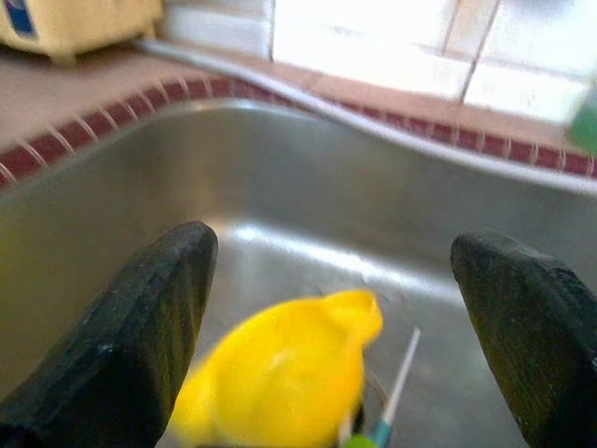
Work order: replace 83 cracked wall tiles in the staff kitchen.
- Point column 173, row 73 — depth, in m? Answer in a sentence.
- Along the camera's viewing axis, point column 173, row 73 is 0.306 m out.
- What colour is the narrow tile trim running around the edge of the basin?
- The narrow tile trim is dark red.
- Which would the camera see as farther away: point column 382, row 353 or point column 491, row 365? Answer in a sentence.
- Ranking point column 382, row 353 and point column 491, row 365 by depth, the farther comes out as point column 382, row 353.
- What's the z-distance of the thin white stick at column 399, row 378 from the camera, in m? Answer in a sentence.
- The thin white stick at column 399, row 378 is at a depth of 0.285 m.
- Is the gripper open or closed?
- It is open.
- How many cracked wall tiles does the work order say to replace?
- 83 tiles
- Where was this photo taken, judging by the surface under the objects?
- It was taken inside a metal sink set into a tiled counter.
- Which object, point column 36, row 142 or point column 245, row 79, has more distance to the camera? Answer in a sentence.
- Depth comparison of point column 36, row 142 and point column 245, row 79: the farther is point column 245, row 79.
